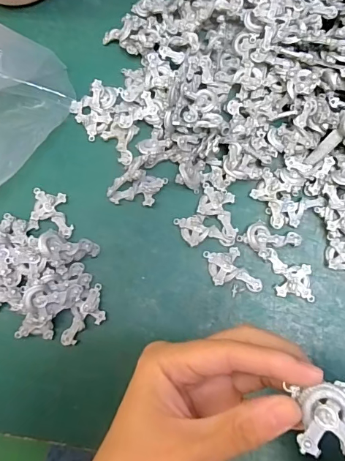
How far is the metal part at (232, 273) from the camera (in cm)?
33.5
